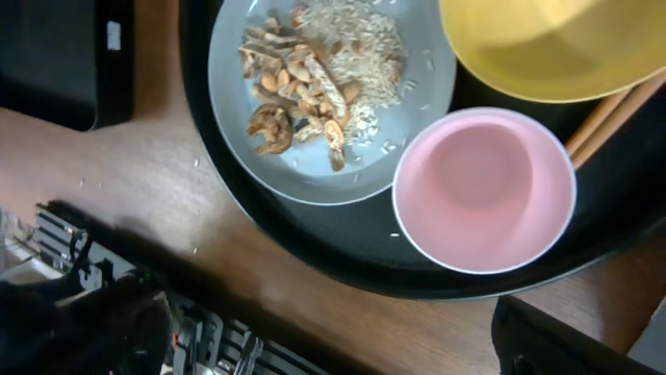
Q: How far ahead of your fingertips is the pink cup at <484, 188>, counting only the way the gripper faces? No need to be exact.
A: 0.13 m or so.
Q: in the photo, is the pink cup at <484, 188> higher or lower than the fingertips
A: In the photo, the pink cup at <484, 188> appears higher than the fingertips.
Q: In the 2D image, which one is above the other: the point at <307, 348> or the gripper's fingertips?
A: The gripper's fingertips appear above the point at <307, 348> in the 2D image.
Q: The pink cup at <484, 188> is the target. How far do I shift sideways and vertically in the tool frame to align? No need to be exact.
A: It's 0.10 m to the right and 0.02 m down.
